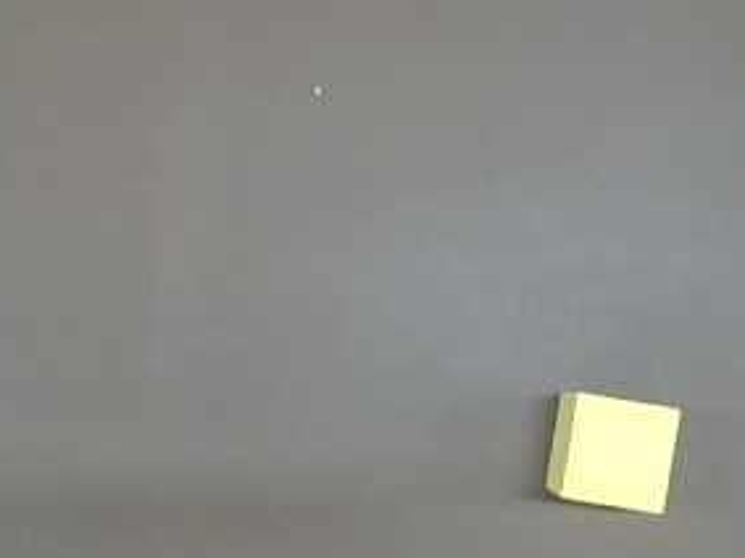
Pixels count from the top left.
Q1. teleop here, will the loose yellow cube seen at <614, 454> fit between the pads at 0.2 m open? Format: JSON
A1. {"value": true}

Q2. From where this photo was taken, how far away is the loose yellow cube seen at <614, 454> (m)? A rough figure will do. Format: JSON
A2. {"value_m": 0.59}

